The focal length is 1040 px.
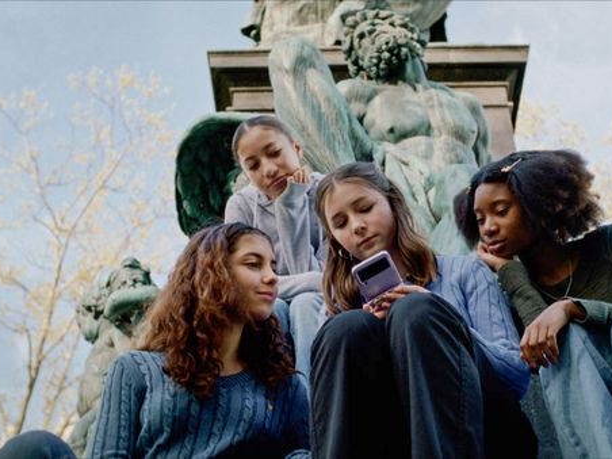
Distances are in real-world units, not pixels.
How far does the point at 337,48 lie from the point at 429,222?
6.47 feet

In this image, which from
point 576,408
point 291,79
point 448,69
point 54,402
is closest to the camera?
point 576,408

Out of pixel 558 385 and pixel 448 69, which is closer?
pixel 558 385

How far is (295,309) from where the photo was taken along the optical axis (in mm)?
3231

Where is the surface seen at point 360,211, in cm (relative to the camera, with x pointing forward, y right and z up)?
(295, 15, 5)

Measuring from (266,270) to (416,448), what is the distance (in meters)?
1.00

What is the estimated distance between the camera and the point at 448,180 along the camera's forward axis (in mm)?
4775

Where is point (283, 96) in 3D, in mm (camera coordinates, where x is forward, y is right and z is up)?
(5213, -111, 662)

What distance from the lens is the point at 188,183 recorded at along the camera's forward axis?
5235 millimetres

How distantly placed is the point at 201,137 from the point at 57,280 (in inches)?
452

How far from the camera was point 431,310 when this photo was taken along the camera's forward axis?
226 cm

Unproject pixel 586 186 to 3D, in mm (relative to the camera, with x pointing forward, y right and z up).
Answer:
(2948, 799, 123)

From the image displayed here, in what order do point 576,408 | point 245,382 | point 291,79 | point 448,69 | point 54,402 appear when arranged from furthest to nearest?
point 54,402, point 448,69, point 291,79, point 245,382, point 576,408

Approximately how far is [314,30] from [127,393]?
481 cm

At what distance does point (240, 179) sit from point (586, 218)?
7.74 ft

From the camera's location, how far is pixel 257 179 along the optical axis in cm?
376

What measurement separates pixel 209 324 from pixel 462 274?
2.30ft

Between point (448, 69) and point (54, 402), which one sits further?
point (54, 402)

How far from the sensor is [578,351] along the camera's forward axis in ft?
7.94

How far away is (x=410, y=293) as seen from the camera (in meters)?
2.40

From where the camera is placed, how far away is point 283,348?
2906mm

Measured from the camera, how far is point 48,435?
236 centimetres

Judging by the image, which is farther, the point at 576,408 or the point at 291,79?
the point at 291,79
